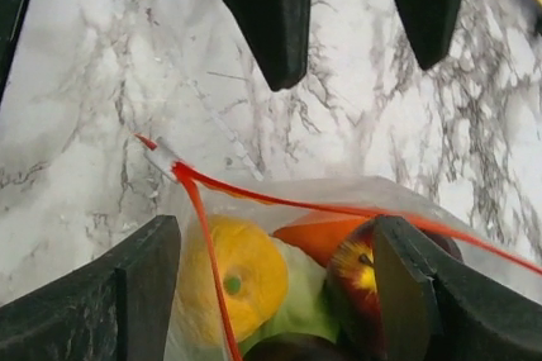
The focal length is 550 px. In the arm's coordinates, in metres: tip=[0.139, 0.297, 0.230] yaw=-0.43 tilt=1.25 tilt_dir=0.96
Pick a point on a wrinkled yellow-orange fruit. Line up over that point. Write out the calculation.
Wrinkled yellow-orange fruit: at (252, 266)
Where the gripper would land: (117, 291)
Error right in the image ≈ 0.031 m
Error up in the image ≈ 0.001 m
Image right, in the arm's axes = (cos(yaw), sin(yaw)) = (cos(-0.43), sin(-0.43)) = (0.909, -0.417)
Image up, in the arm's axes = (-sin(yaw), cos(yaw)) = (0.417, 0.909)
Move = error right × image right + error up × image up = 0.031 × (0.909, -0.417) + 0.001 × (0.417, 0.909) = (0.029, -0.012) m
New position = tip + move = (0.139, 0.297) + (0.029, -0.012) = (0.168, 0.285) m
Distance to move = √(0.029² + (-0.012)²) = 0.031 m
Lined up before moving (within 0.02 m)? 0.031 ≥ 0.02, so no
